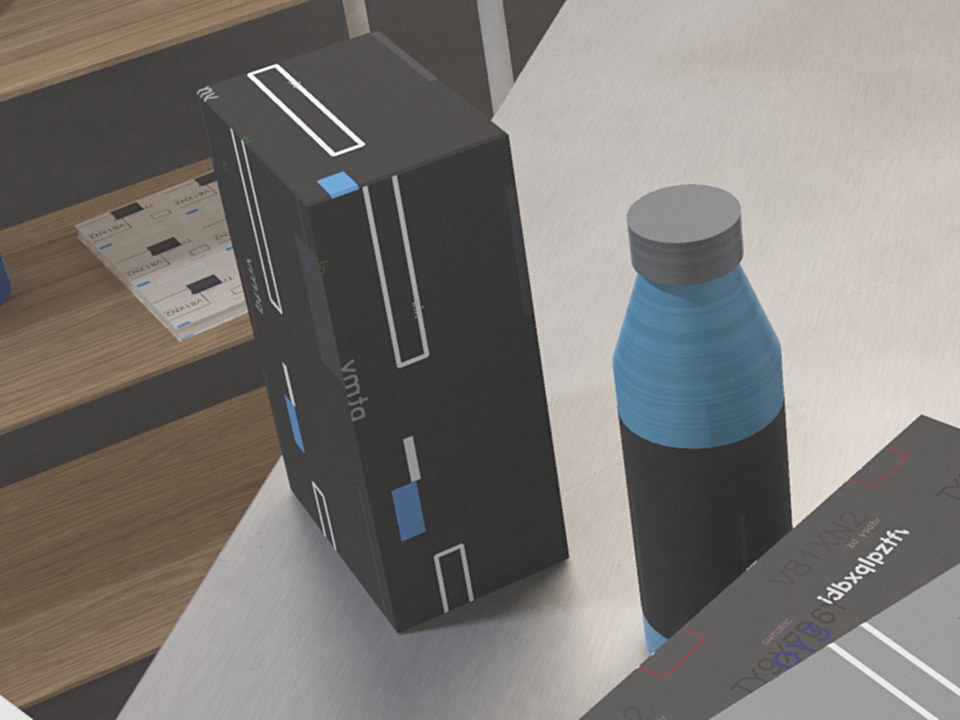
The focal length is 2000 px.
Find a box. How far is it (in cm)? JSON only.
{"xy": [392, 320], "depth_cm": 56.8}
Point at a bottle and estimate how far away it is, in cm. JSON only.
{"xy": [697, 407], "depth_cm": 53.0}
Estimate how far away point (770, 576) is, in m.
0.475
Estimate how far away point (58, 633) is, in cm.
172.2
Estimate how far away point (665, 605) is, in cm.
57.6
